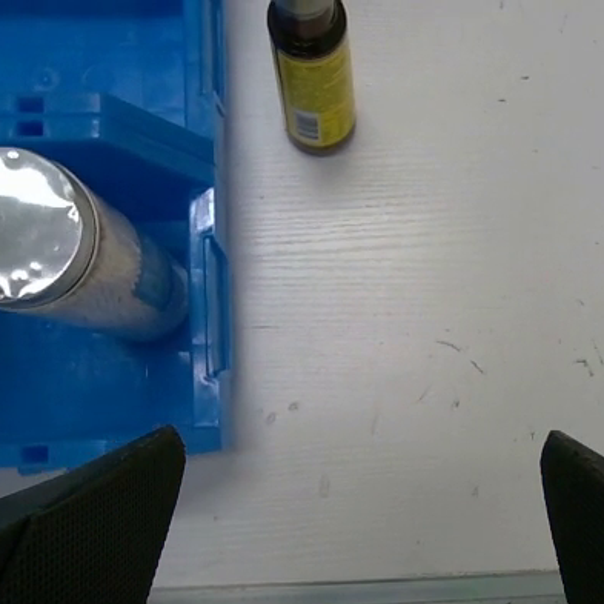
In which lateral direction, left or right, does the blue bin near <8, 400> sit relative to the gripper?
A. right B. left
B.
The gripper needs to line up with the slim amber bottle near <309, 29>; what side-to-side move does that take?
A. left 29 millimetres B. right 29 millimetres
A.
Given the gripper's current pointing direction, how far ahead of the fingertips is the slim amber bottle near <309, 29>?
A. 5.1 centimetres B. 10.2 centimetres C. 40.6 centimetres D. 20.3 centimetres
D.
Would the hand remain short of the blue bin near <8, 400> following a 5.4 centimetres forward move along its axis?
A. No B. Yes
B.
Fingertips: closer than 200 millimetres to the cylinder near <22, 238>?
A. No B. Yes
B.
